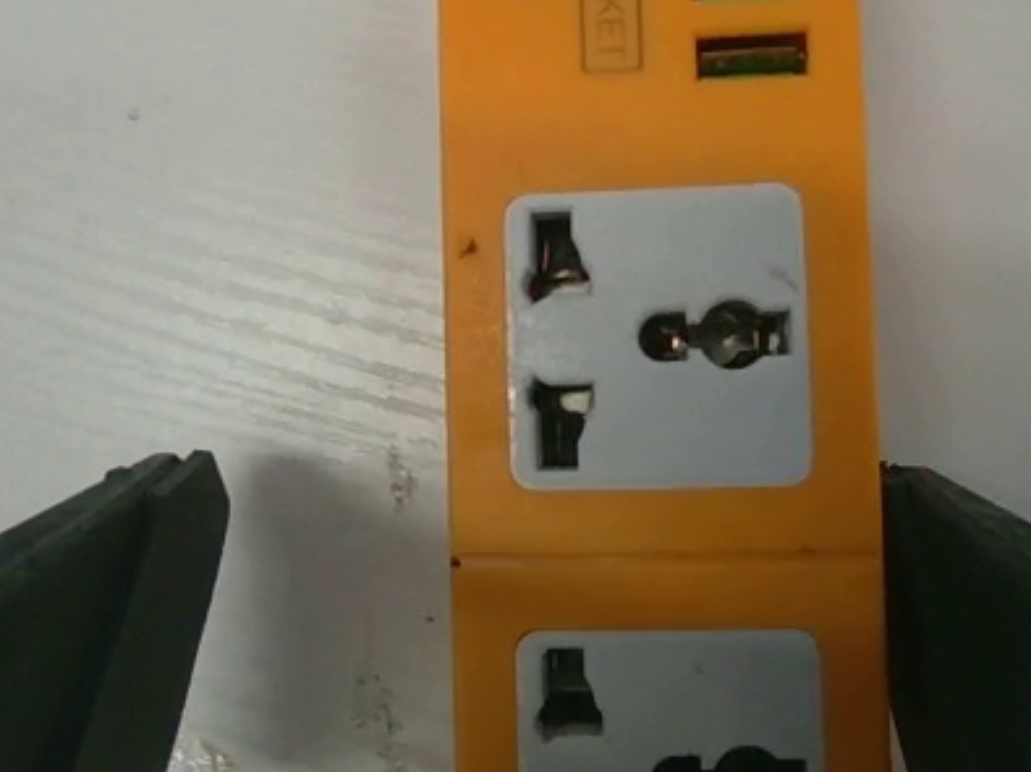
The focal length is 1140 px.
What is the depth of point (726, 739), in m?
0.115
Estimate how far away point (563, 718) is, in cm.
11.8
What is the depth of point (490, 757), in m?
0.118
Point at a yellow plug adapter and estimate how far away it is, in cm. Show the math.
Position in the image: (652, 105)
Edge pixels: (445, 346), (872, 335)
Size in the image = sqrt((872 - 445)^2 + (346 - 335)^2) = 427 px
Real size ≈ 4.4 cm
Distance = focal length * real size / size in the image = 1140 * 4.4 / 427 = 11.7 cm
